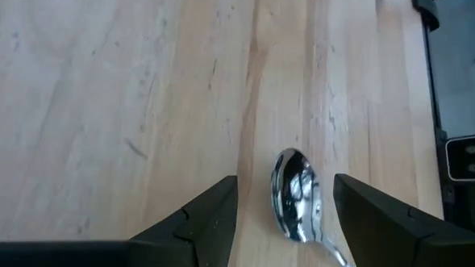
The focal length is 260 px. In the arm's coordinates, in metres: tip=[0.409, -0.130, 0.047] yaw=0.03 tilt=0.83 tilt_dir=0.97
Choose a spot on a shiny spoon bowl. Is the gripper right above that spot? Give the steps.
Shiny spoon bowl: pixel (294, 194)
Spot straight below the gripper: (230, 192)
Error right in the picture ≈ 0.029 m
Error up in the picture ≈ -0.003 m
Picture right, in the arm's axes = (cos(yaw), sin(yaw)) = (cos(0.03), sin(0.03)) = (1.000, 0.030)
Picture up, in the arm's axes = (-sin(yaw), cos(yaw)) = (-0.030, 1.000)
Move = error right × picture right + error up × picture up = 0.029 × (1.000, 0.030) + (-0.003) × (-0.030, 1.000) = (0.029, -0.002) m
Goal = tip + move = (0.409, -0.130) + (0.029, -0.002) = (0.438, -0.132) m
Length of the move = √(0.029² + (-0.002)²) = 0.029 m
Lined up (within 0.02 m)? 0.029 ≥ 0.02, so no
